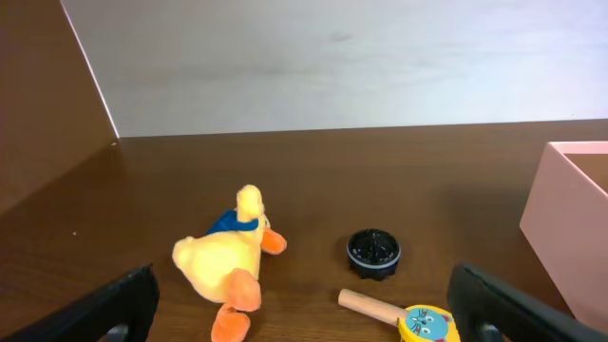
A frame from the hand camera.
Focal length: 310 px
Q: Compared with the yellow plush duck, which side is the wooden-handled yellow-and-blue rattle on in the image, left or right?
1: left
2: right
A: 2
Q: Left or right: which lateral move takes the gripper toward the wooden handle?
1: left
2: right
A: 2
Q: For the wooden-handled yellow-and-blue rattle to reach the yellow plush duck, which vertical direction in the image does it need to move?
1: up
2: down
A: 1
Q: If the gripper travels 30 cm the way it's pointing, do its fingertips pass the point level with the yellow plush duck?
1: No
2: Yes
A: 2
